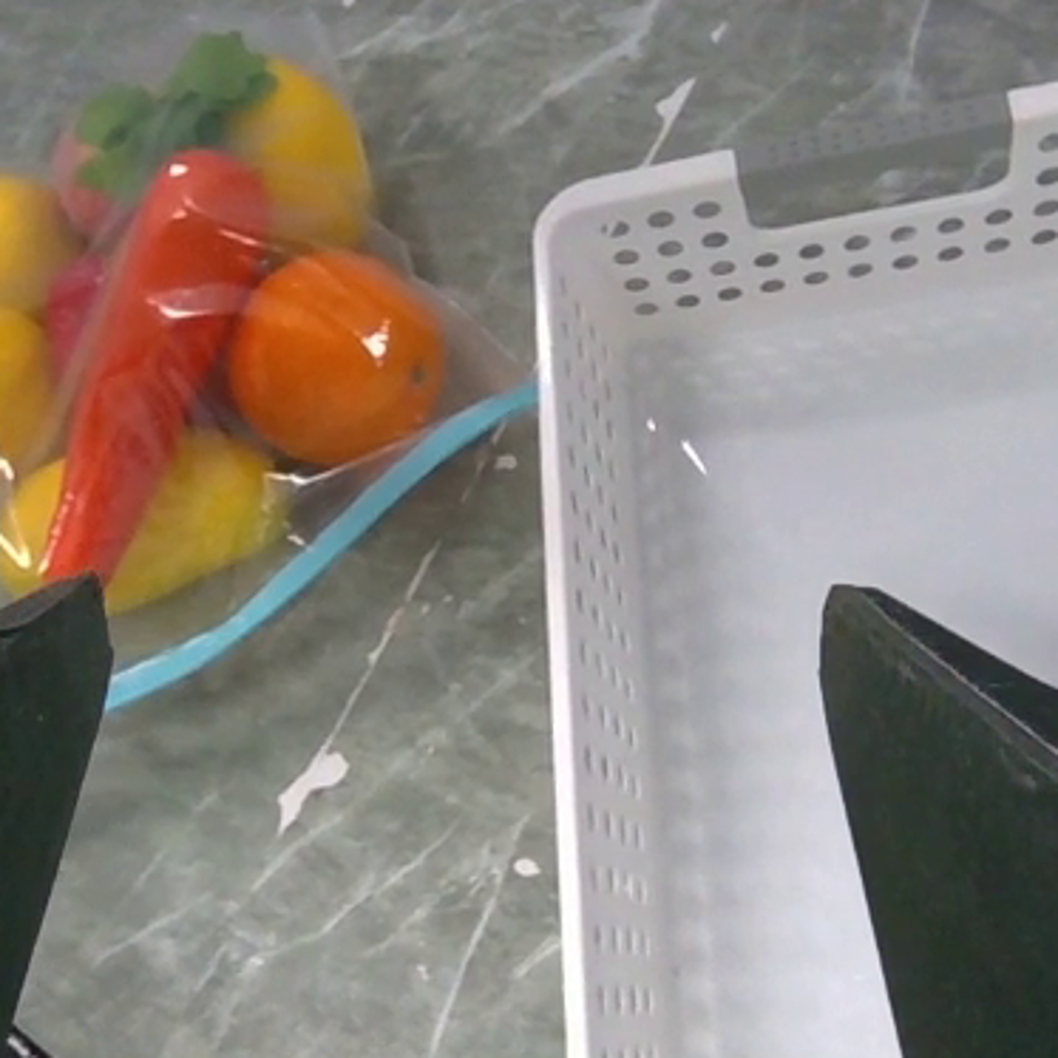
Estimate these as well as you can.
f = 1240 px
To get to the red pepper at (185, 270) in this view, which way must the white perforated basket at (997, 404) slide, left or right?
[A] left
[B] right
A
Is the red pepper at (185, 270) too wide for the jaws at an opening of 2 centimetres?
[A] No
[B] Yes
B
